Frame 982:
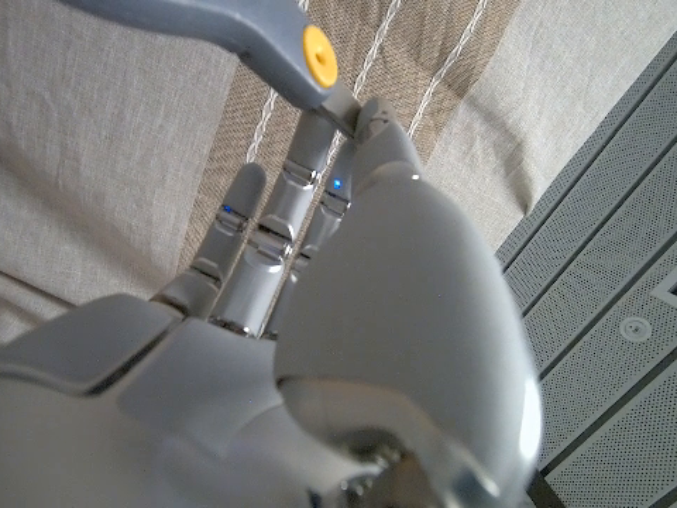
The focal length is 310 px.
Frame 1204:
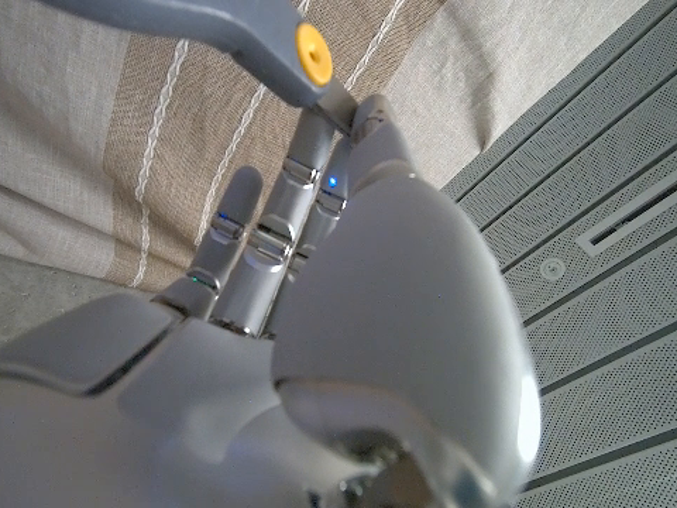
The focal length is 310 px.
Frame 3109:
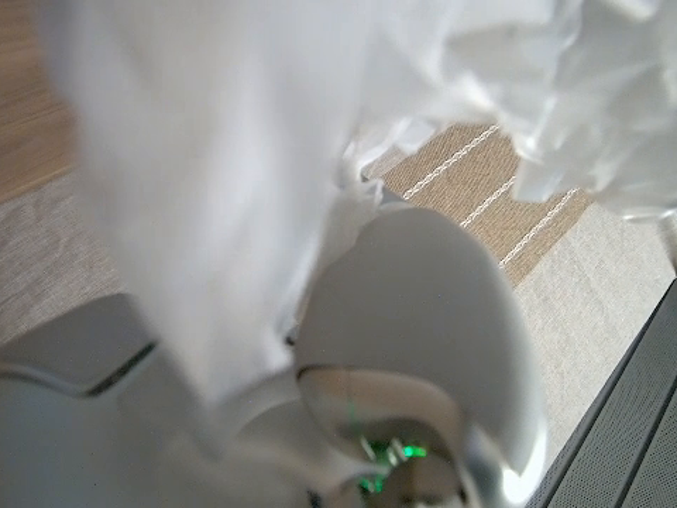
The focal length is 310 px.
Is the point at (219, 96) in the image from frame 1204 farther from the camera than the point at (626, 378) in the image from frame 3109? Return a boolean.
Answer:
false
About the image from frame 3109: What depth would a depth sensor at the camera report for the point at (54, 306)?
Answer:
~14.2 inches
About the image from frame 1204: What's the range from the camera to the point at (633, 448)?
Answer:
~34.4 inches
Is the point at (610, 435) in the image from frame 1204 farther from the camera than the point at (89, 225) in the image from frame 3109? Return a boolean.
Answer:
true
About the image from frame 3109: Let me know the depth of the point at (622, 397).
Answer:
~53.1 inches
